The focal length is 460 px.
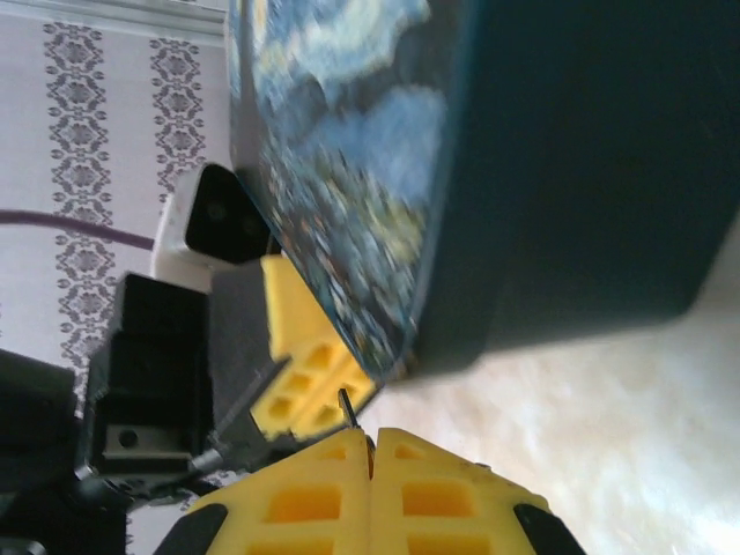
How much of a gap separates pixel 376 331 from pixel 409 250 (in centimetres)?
1.8

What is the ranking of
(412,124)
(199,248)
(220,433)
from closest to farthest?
(412,124) → (220,433) → (199,248)

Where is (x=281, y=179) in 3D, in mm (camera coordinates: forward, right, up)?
(123, -24, 28)

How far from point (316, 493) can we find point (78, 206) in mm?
700

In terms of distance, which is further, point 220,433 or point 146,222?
point 146,222

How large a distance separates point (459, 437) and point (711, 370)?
4.16 inches

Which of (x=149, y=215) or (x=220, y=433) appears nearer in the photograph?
(x=220, y=433)

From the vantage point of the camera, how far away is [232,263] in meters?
0.203

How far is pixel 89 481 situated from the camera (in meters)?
0.142

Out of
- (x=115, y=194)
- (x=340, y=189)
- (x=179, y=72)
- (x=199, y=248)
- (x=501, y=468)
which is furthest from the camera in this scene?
(x=179, y=72)

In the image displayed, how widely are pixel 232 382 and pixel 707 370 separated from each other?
124 mm

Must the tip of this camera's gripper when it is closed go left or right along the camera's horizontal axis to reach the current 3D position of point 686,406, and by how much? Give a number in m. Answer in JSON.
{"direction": "right", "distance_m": 0.072}

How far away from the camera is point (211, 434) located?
149mm

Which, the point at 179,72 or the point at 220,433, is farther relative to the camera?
the point at 179,72

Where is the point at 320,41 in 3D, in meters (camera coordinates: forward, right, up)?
(0.089, -0.010, 0.048)

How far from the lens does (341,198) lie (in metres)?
0.084

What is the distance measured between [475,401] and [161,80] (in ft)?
2.362

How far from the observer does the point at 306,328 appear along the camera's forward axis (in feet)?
0.432

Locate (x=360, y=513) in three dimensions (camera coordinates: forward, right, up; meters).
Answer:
(0.062, -0.001, -0.032)

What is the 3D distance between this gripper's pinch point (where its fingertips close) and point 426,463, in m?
0.020

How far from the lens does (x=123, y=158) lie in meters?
0.658

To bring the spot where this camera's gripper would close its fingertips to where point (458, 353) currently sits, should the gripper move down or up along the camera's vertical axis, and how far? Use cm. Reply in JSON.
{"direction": "up", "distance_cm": 2.5}

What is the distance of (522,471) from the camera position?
154 mm

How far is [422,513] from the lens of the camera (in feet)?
0.240

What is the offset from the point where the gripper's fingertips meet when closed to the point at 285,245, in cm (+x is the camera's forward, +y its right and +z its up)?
(3.1, -2.4, 4.5)

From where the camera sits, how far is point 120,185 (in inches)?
25.74

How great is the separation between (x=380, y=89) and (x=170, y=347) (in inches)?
5.29
